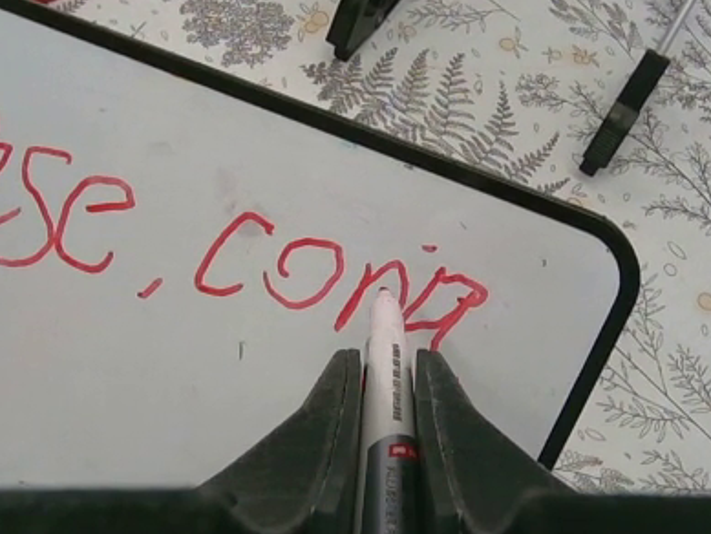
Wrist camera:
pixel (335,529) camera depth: 0.077 metres.
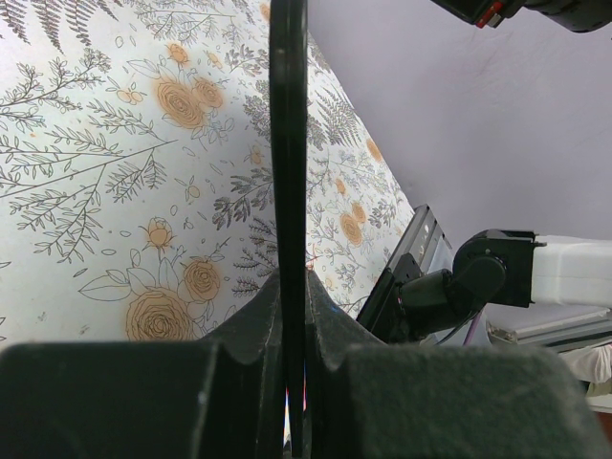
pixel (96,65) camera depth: 0.240 metres.
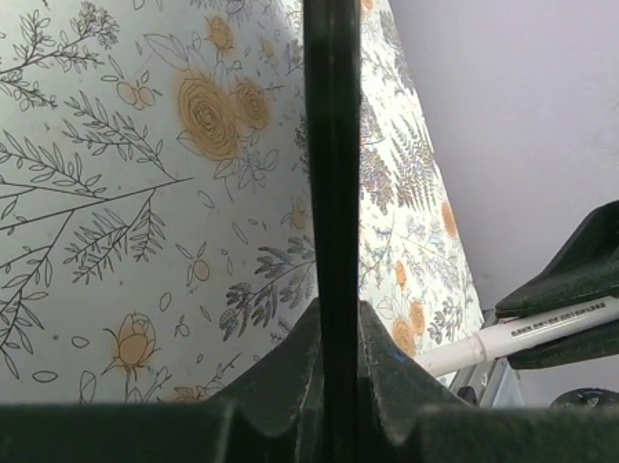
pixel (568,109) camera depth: 0.562 metres.
